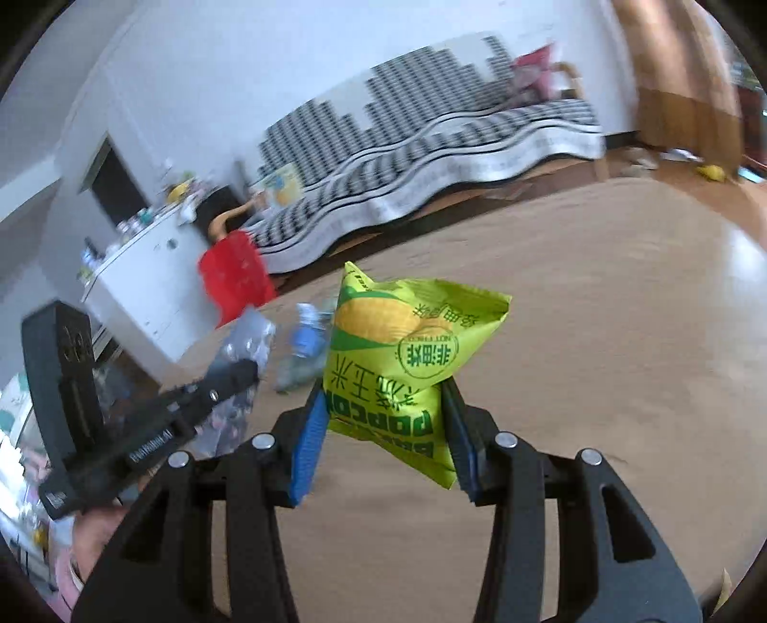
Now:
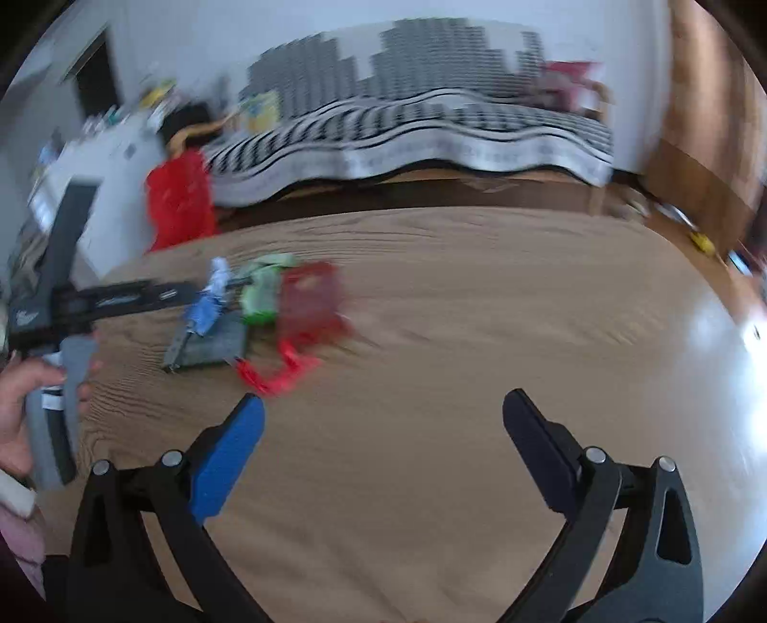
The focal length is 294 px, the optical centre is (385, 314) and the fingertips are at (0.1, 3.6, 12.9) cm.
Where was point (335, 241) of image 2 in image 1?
[392, 269]
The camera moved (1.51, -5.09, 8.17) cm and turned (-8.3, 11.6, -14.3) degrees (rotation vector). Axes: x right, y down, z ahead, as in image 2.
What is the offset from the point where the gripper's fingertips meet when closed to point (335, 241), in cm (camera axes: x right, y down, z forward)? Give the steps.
Match in image 1: (392, 269)
Lens distortion: too large to triangulate
Depth by eye: about 34.9 cm
Right of the camera: about -6.2 cm
Down from the camera: about -8.9 cm
From the fingertips = (right, down, depth) - fingertips = (-6.2, -8.9, 34.9) - (0.1, 3.6, 12.9) = (-6.3, -12.5, 22.0) cm
Between the fingers? no
